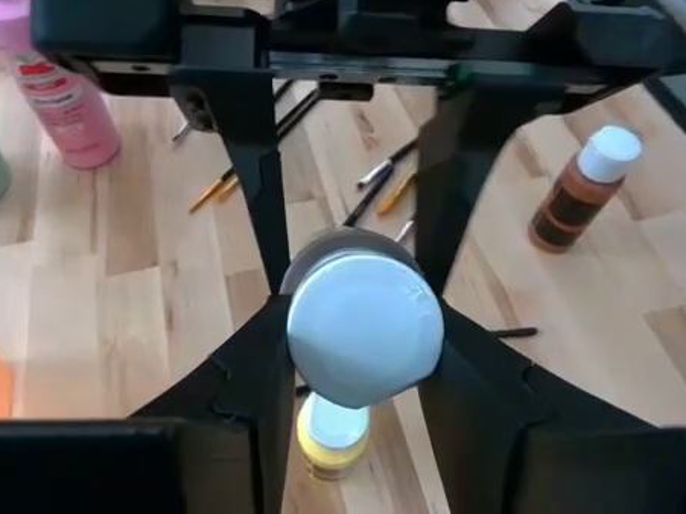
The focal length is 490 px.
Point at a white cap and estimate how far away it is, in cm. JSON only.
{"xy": [610, 151], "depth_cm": 28.0}
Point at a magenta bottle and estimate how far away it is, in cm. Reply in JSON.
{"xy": [63, 96], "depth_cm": 34.2}
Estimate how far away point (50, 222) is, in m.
0.375
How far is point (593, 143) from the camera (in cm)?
28.7
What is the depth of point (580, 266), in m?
0.353
